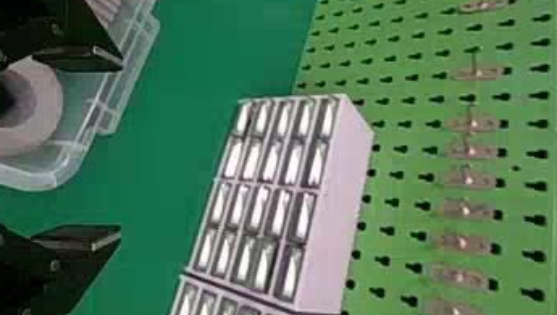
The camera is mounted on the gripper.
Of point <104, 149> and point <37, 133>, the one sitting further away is point <104, 149>.
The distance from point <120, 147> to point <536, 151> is 61.3 cm.
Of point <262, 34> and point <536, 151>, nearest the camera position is point <536, 151>.
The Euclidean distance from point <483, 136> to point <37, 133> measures 61.1 cm.
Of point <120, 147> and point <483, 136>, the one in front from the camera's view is point <120, 147>.
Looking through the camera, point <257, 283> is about 49.7 cm away.
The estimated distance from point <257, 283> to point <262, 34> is 49.8 cm.
